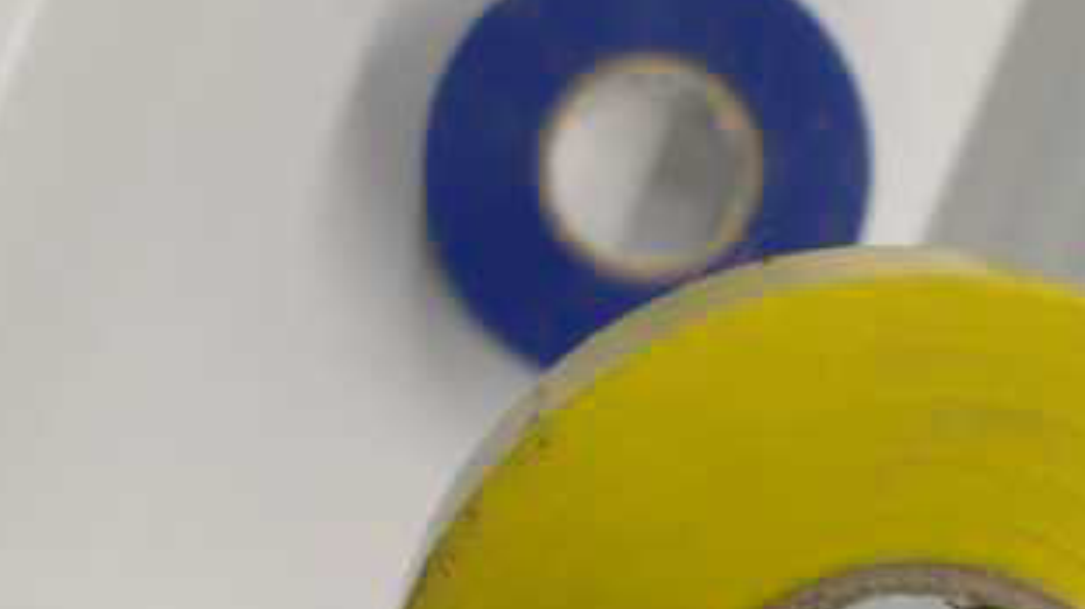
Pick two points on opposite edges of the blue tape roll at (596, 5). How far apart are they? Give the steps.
True size ~ 7.3 cm
Edge pixels: (428, 211), (834, 48)
Size in pixels = sqrt((834 - 428)**2 + (211 - 48)**2) = 437 px
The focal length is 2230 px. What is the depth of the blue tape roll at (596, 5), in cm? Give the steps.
Depth = focal length * true size / size in pixels = 2230 * 7.3 / 437 = 37.3 cm
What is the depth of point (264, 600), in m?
0.393
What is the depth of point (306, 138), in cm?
39.2
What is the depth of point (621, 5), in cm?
37.2
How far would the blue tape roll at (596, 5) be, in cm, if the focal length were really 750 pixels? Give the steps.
Depth = focal length * true size / size in pixels = 750 * 7.3 / 437 = 12.5 cm
